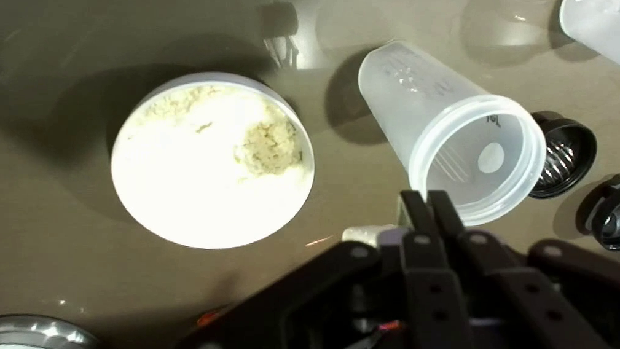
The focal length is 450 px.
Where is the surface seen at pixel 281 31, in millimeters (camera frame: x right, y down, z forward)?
(-24, -126, 402)

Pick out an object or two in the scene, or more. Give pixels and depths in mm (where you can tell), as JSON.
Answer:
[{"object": "bowl", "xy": [220, 78], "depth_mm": 359}, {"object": "scoop", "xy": [364, 234]}]

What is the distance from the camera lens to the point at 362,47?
0.422m

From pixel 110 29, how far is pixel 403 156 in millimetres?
257

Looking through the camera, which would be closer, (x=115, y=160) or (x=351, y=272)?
(x=351, y=272)

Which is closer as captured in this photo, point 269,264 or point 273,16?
point 273,16

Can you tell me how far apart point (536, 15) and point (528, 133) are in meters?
0.208

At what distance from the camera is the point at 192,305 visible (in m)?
0.554

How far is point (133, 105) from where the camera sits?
41.4cm

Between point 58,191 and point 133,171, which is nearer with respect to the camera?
point 133,171

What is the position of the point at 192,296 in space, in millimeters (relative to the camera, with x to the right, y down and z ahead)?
(-138, 145, 547)

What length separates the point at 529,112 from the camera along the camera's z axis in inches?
19.43

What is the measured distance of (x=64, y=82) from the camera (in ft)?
1.295

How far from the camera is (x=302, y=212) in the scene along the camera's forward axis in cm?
51.0

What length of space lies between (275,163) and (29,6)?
21.9cm

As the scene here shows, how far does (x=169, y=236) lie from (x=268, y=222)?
0.287 feet

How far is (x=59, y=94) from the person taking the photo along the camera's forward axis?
1.311 feet

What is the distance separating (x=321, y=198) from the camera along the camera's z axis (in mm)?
506
